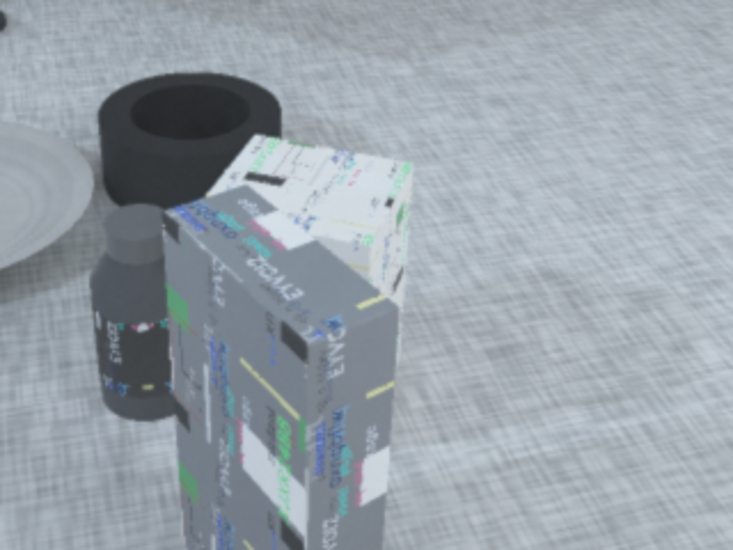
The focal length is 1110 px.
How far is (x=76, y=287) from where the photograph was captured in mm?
625

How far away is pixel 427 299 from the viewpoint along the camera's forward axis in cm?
63.0

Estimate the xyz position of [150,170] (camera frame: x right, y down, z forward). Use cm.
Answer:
(-12.9, -6.2, 66.2)

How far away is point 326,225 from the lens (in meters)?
0.468

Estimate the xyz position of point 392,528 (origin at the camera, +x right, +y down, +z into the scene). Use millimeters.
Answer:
(11, 110, 494)

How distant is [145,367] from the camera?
0.521 m

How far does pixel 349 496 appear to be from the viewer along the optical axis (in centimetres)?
37.9

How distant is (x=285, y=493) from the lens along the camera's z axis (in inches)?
14.80

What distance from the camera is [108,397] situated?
21.28 inches

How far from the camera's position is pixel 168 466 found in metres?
0.518

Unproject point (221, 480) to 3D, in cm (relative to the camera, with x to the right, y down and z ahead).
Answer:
(-5.4, 7.6, 42.0)

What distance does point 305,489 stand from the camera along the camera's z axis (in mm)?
362
